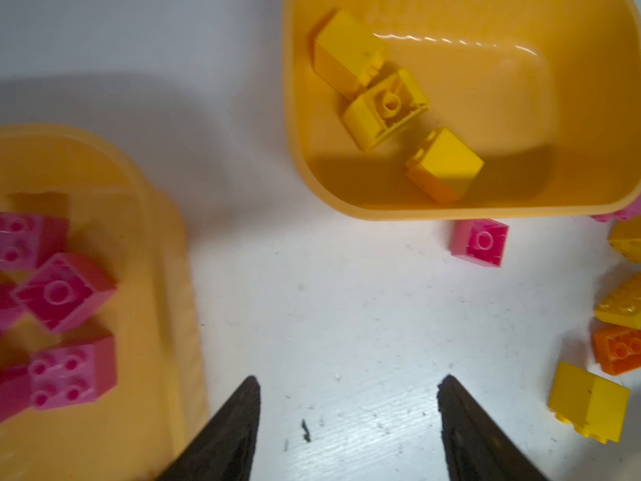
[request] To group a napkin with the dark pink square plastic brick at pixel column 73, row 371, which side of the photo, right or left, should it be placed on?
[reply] left
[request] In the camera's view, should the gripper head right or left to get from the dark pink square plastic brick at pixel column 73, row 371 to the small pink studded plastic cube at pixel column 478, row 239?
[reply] right
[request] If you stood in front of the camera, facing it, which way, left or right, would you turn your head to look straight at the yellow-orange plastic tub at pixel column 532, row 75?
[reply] left
